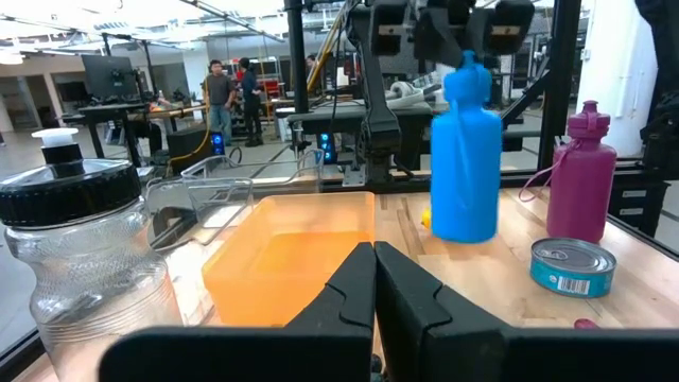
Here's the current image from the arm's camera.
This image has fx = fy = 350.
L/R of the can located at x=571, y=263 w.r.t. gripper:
right
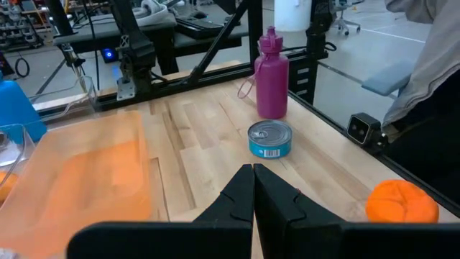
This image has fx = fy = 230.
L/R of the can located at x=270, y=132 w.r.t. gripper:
right
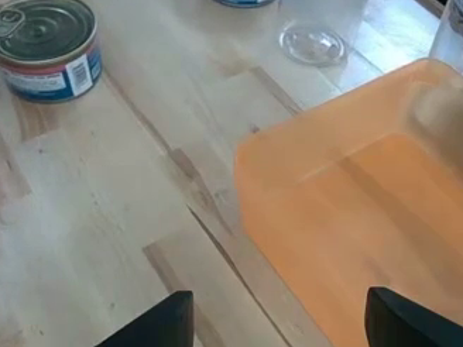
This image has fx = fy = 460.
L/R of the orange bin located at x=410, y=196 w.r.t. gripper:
right
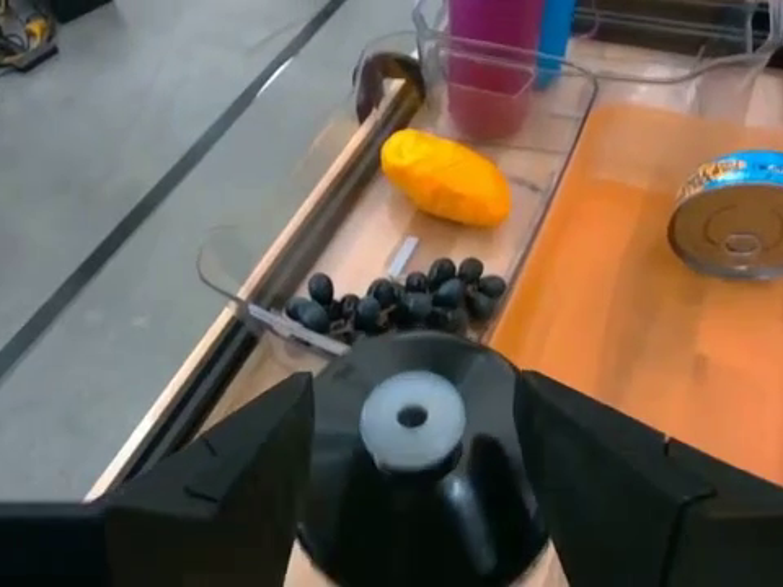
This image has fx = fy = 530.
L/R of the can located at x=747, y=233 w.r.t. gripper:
right
